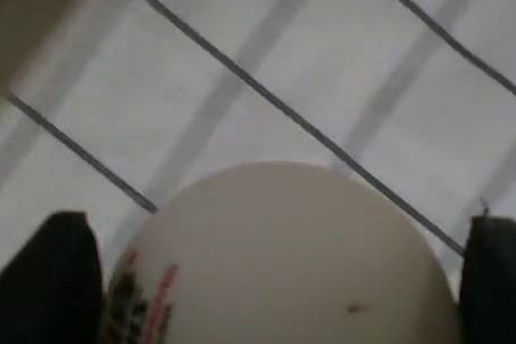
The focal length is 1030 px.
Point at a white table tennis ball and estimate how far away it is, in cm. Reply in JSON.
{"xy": [282, 321], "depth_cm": 9.8}
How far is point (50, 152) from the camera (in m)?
0.294
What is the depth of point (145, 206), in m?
0.296
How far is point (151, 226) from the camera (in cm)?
11.3
